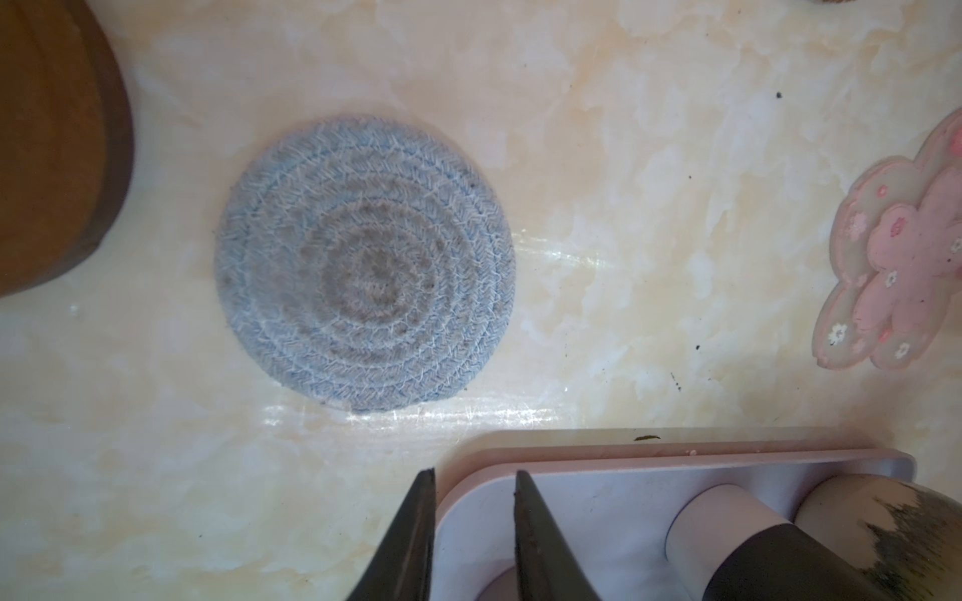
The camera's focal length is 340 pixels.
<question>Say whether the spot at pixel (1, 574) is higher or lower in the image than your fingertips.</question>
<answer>Lower.</answer>
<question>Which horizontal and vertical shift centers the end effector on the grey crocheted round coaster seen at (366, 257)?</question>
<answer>Left by 4 cm, up by 4 cm.</answer>
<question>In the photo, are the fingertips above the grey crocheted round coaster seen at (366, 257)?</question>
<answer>No.</answer>
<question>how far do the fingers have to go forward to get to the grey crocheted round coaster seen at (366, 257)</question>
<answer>~6 cm.</answer>
